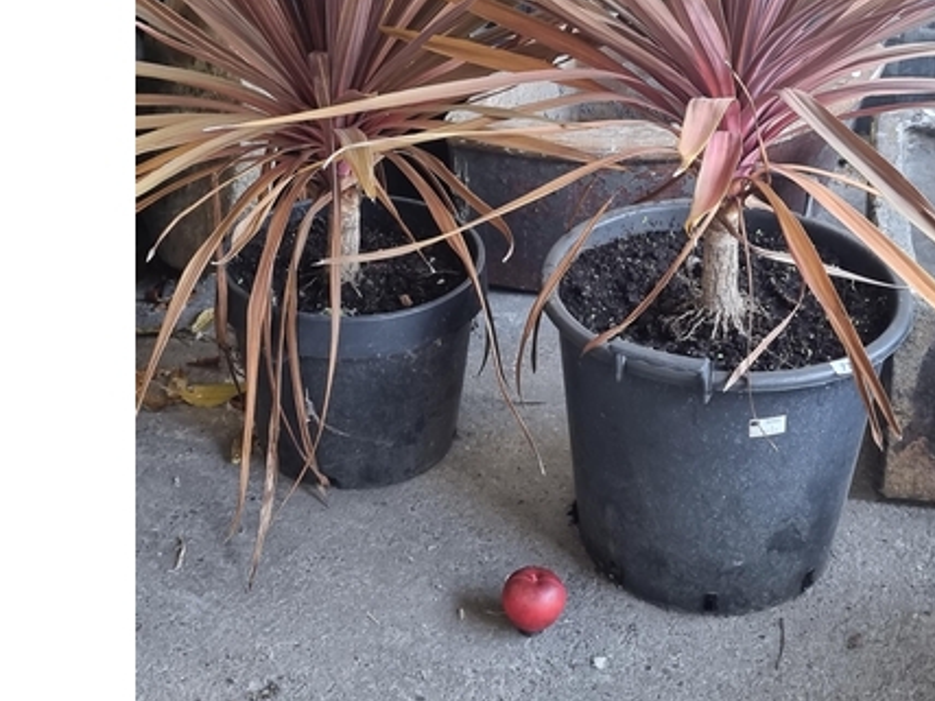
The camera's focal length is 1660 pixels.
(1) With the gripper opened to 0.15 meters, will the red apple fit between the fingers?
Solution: Yep.
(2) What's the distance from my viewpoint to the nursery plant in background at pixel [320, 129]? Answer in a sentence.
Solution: The nursery plant in background at pixel [320, 129] has a depth from the camera of 1.91 meters.
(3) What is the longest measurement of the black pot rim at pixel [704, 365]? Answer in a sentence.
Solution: A ruler laid along the black pot rim at pixel [704, 365] would read about 0.38 meters.
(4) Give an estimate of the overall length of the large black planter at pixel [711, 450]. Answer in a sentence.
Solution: The length of the large black planter at pixel [711, 450] is about 0.47 meters.
